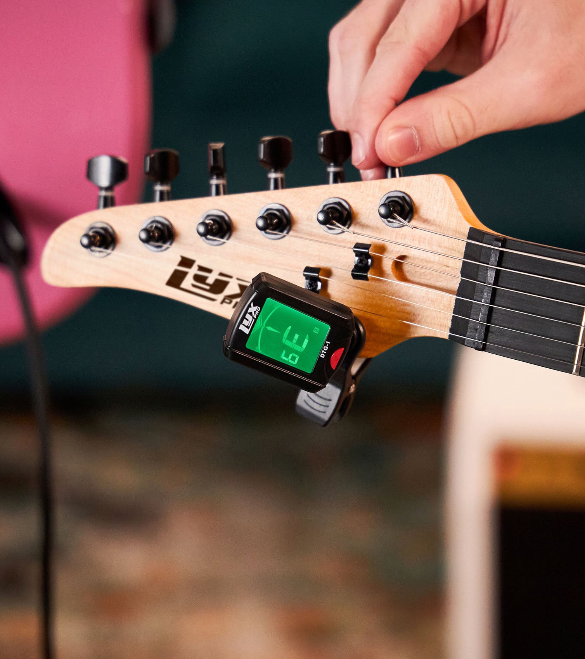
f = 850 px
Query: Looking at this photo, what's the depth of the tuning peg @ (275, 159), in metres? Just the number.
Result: 0.358
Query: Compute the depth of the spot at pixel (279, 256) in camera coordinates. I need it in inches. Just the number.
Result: 14.1
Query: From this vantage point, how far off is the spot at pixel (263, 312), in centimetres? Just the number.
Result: 32.2
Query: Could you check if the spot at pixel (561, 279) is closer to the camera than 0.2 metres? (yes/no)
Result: no
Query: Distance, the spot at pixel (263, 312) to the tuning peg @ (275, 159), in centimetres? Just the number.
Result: 7.5
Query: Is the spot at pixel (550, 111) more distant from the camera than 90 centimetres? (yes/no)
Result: no
